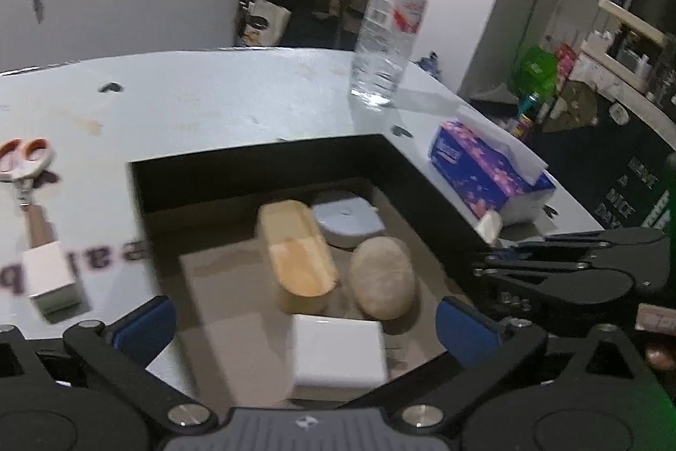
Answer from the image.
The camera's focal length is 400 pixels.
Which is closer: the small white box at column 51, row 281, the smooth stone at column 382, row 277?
small white box
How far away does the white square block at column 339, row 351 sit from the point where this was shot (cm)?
20.4
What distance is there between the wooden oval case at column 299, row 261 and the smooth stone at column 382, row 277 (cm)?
5.5
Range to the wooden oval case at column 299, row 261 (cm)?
25.2
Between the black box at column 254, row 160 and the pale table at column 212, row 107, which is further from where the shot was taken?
pale table
